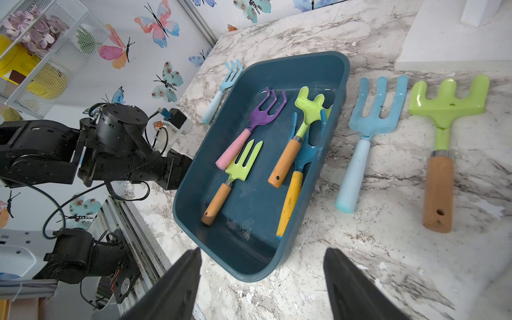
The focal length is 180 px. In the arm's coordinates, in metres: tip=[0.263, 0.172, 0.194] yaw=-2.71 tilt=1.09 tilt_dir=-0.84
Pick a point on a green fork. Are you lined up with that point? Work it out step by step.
Green fork: at (237, 171)
Going straight down, the gripper lands at: (328, 271)
Error right in the picture ≈ -0.143 m
Error up in the picture ≈ 0.164 m
Picture right, in the arm's axes = (cos(yaw), sin(yaw)) = (cos(-2.71), sin(-2.71)) = (-0.908, -0.418)
Picture up, in the arm's axes = (-sin(yaw), cos(yaw)) = (0.418, -0.908)
Move = error right × picture right + error up × picture up = -0.143 × (-0.908, -0.418) + 0.164 × (0.418, -0.908) = (0.198, -0.089) m
Goal = tip + move = (0.263, 0.172) + (0.198, -0.089) = (0.461, 0.083) m
Distance to move = √(0.198² + (-0.089)²) = 0.217 m
Lined up (within 0.02 m)? 0.217 ≥ 0.02, so no
